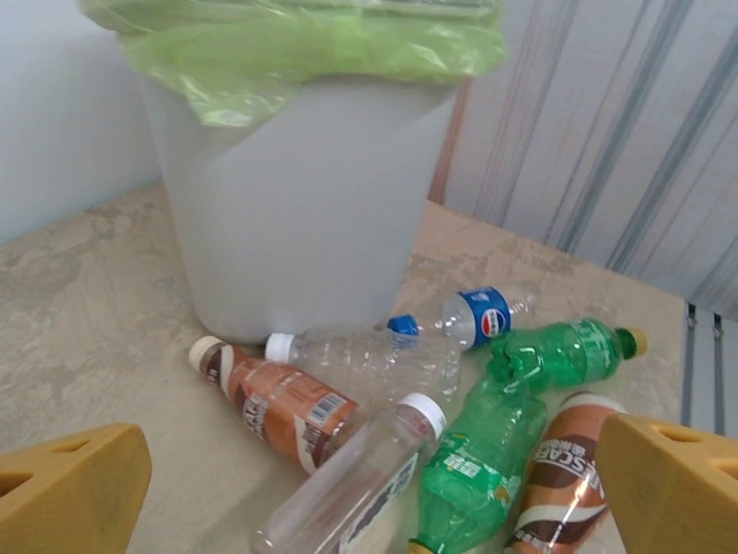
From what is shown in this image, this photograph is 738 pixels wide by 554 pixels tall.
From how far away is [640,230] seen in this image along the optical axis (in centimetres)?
61.9

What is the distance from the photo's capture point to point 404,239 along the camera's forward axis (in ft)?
1.267

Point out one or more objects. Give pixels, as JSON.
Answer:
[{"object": "clear bottle", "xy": [346, 496]}]

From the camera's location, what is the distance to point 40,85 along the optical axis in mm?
497

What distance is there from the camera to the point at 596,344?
0.400 m

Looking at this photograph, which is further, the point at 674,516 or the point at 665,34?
the point at 665,34

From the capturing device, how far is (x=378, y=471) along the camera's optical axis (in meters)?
0.289

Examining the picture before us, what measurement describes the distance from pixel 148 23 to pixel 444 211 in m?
0.507

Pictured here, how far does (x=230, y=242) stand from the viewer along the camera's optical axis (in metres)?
0.334

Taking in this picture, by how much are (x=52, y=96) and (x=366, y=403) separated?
49.5 centimetres

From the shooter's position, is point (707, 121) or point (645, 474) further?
point (707, 121)

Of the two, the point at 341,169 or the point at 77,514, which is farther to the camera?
the point at 341,169

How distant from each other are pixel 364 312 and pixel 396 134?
0.178 m

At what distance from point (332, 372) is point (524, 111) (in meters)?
0.475

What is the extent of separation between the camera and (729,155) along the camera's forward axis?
0.528 m

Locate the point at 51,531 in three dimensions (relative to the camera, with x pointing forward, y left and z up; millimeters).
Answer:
(68, 48, -39)

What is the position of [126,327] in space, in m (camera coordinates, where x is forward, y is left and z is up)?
(0.432, 0.230, -0.051)

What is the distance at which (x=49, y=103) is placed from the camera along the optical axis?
510 mm
